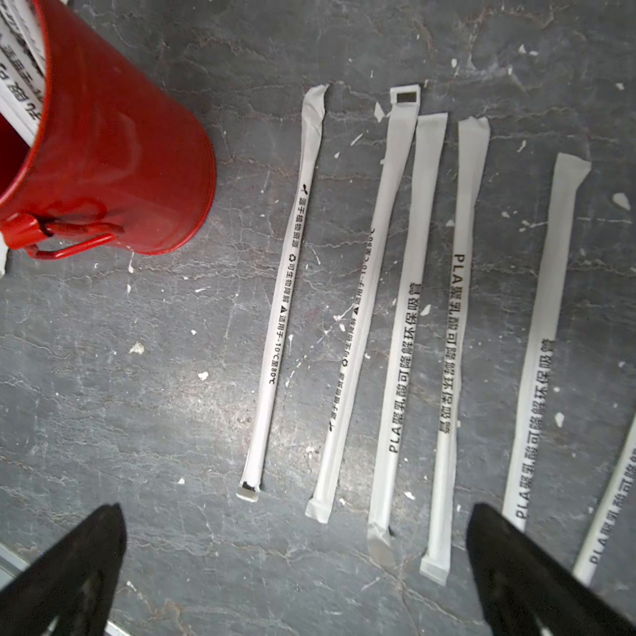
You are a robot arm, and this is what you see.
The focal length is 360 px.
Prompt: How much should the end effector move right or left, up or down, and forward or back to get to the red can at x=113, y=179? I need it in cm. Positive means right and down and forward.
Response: (-7.9, -7.0, 9.3)

